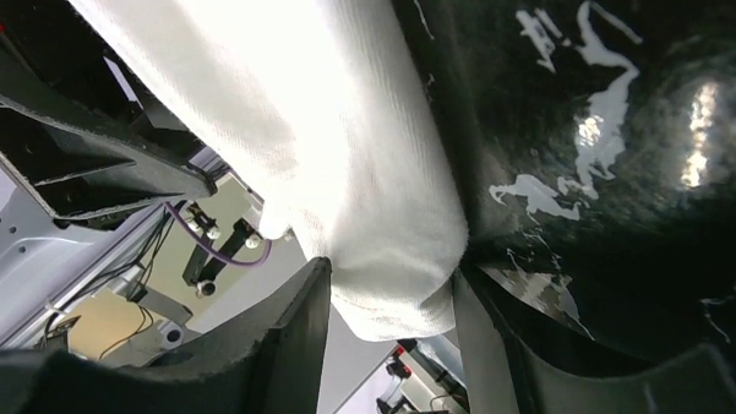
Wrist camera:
- the white cloth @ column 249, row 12 L/R of the jaws: left
- depth reading for the white cloth: 88 millimetres
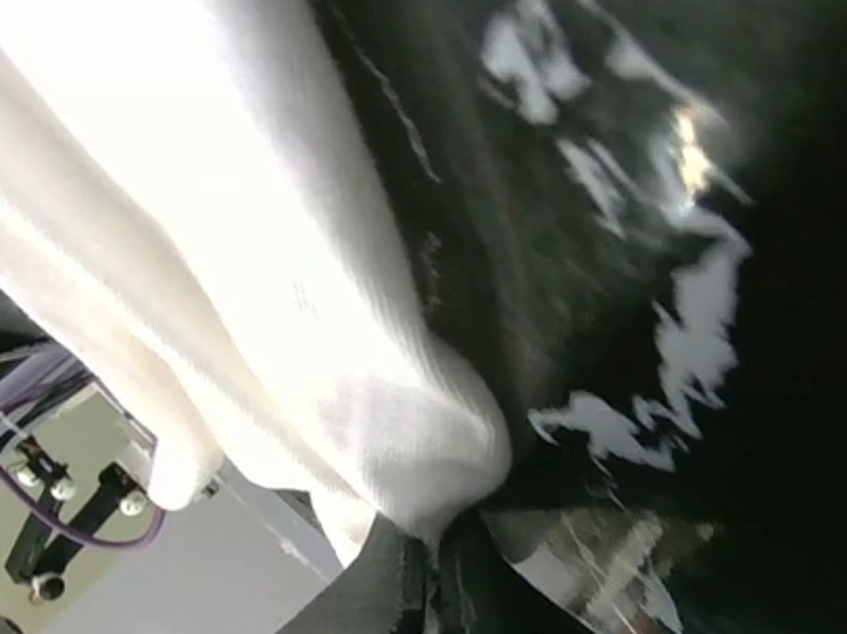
- the white cloth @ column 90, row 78 L/R of the jaws: left
- depth reading for the white cloth: 89 millimetres
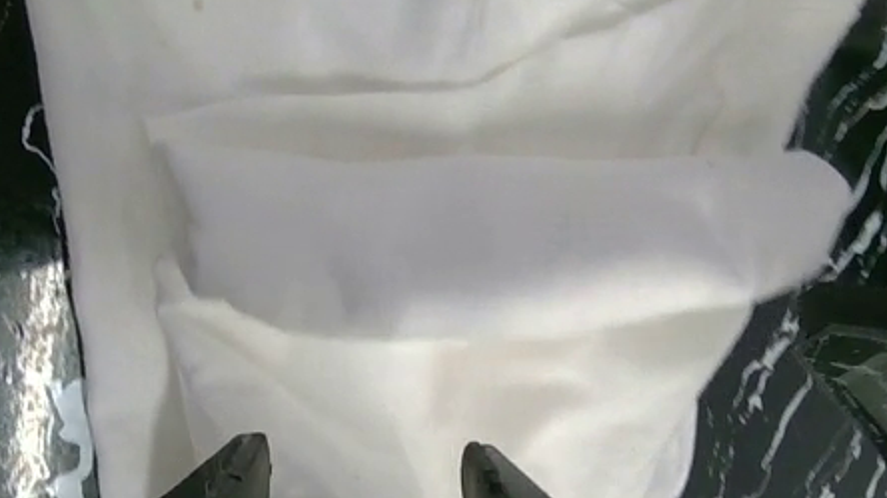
- the white cloth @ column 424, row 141 L/R of the jaws: right
- depth reading for the white cloth: 200 millimetres
